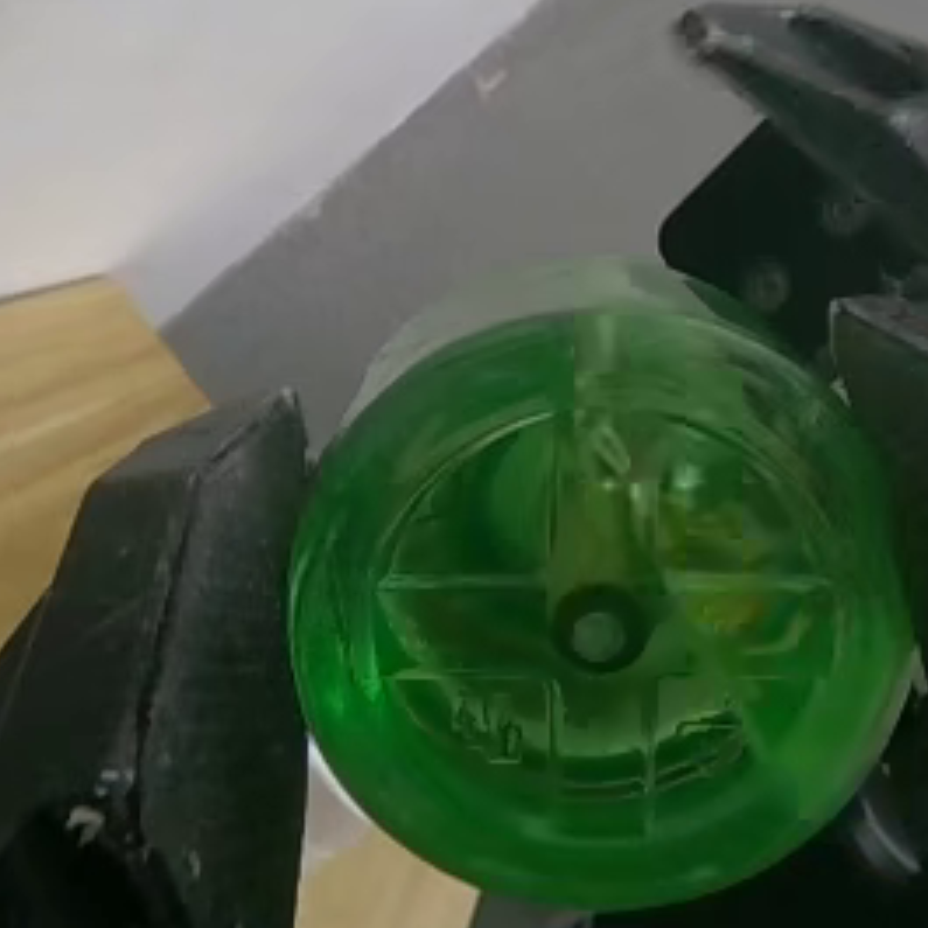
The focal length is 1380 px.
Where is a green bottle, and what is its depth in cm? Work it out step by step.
Position in the image: (607, 646)
Edges: (290, 647), (888, 531)
Size in pixels = sqrt((888 - 290)^2 + (647 - 531)^2) = 609 px
Physical size ≈ 4.2 cm
Distance = focal length * physical size / size in pixels = 1380 * 4.2 / 609 = 9.5 cm
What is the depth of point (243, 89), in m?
0.54
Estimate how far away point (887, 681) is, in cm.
9.3
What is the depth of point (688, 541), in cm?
9.3
